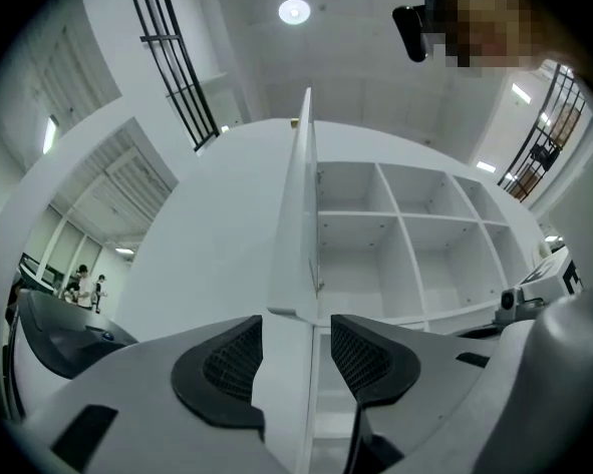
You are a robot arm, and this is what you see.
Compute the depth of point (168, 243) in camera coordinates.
82.7 cm
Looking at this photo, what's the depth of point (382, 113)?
272.9 cm
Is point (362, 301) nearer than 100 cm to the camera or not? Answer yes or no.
Yes
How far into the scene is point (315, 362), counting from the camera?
26.6 cm
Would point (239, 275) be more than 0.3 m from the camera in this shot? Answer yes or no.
Yes
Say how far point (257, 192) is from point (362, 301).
85.3 cm
